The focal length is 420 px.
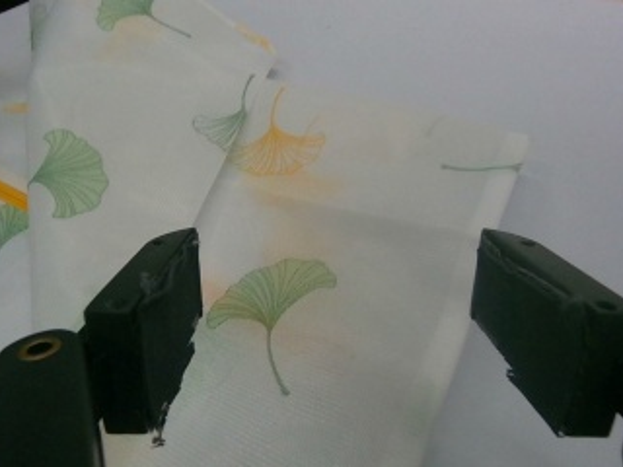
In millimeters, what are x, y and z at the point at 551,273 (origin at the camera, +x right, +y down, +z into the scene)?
(44, 7, 78)

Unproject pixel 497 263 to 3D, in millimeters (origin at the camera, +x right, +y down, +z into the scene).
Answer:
(39, 6, 89)

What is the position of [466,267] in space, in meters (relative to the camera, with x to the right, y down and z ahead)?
(0.068, 0.015, 0.188)

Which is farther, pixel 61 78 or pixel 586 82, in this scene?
pixel 586 82

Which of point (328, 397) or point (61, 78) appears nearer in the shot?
point (328, 397)

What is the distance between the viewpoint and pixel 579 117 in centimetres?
25.4

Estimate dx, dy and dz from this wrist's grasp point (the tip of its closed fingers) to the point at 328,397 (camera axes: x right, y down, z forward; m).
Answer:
(0.000, 0.053, 0.041)

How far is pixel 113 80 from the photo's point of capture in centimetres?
23.3

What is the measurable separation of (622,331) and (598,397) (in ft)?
0.039

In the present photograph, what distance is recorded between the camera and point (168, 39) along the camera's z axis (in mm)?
256

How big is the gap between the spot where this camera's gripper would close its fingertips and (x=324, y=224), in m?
0.097

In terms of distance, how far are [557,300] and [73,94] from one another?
243mm

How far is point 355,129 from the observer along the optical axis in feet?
0.763

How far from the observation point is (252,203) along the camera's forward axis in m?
0.221

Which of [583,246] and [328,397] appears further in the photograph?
[583,246]

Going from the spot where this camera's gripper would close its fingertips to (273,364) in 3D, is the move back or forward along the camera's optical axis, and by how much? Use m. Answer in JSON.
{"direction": "forward", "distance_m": 0.051}

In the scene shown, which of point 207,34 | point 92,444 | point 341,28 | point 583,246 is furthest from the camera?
point 341,28

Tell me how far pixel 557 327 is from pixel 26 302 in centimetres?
21.3

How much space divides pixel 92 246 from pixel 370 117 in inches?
6.07

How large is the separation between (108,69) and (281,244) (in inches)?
5.73

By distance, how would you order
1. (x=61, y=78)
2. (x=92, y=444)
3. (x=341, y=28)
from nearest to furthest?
1. (x=92, y=444)
2. (x=61, y=78)
3. (x=341, y=28)

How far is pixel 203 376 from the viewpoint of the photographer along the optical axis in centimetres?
16.2

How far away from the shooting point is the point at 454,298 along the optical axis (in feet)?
0.584

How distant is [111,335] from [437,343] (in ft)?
0.427

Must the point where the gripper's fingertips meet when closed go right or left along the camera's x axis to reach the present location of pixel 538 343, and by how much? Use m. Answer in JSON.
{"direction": "right", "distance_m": 0.035}

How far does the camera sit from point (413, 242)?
0.650 ft

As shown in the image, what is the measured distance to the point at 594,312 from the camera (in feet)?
0.218
